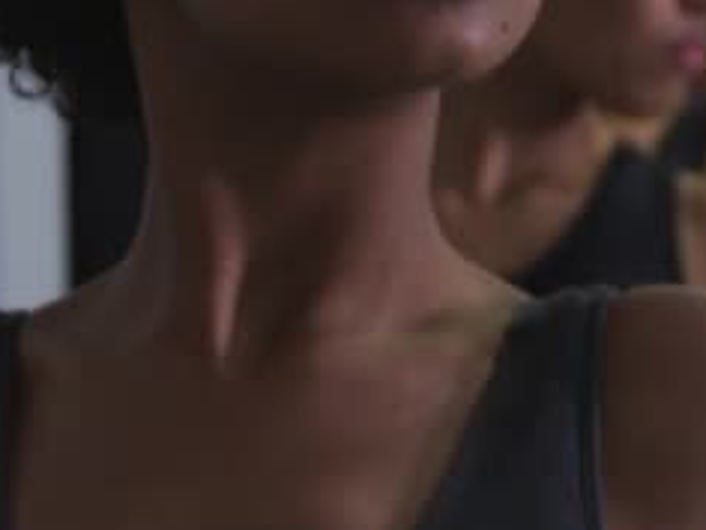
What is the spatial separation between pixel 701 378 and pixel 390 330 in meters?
0.10

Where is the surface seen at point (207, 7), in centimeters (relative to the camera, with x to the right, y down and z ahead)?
(-4, -7, 63)

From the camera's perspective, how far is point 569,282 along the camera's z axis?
1.10 m

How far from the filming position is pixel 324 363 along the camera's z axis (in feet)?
2.17

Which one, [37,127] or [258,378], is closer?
[258,378]

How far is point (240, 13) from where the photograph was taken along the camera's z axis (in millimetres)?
614

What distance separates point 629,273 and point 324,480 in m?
0.50

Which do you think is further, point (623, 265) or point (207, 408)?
point (623, 265)

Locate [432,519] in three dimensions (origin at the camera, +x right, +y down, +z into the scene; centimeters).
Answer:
(2, 7, 59)

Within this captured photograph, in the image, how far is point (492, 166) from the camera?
1.19m

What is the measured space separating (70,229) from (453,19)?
82 centimetres

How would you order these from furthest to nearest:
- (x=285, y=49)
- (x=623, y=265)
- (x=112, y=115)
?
(x=623, y=265) → (x=112, y=115) → (x=285, y=49)

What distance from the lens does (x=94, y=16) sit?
0.78 m

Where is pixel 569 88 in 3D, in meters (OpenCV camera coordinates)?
(0.12, -0.10, 1.19)

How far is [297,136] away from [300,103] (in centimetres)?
1

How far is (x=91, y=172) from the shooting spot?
4.57 feet

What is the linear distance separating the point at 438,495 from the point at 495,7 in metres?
0.14

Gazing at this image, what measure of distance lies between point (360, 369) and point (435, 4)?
120 millimetres

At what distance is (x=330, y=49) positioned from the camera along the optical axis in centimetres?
60

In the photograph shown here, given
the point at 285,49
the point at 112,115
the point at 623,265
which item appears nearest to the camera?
the point at 285,49

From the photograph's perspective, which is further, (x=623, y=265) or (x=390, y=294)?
(x=623, y=265)

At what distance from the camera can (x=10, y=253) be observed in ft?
4.00

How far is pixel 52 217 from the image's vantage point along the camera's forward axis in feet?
4.27
